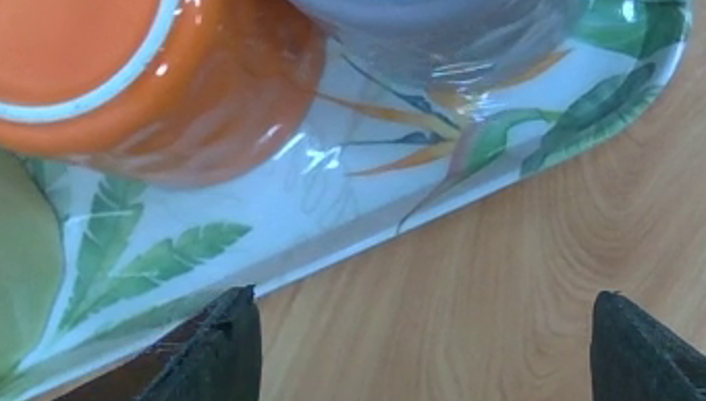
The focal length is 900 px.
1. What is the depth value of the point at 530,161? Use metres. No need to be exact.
Maybe 0.25 metres.
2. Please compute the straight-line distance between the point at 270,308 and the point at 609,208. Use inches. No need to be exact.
4 inches or so.
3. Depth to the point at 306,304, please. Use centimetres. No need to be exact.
Its depth is about 29 centimetres.
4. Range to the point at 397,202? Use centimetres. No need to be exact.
I'd say 28 centimetres.
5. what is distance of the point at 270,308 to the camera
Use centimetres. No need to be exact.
Close to 29 centimetres.
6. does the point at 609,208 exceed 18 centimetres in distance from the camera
yes
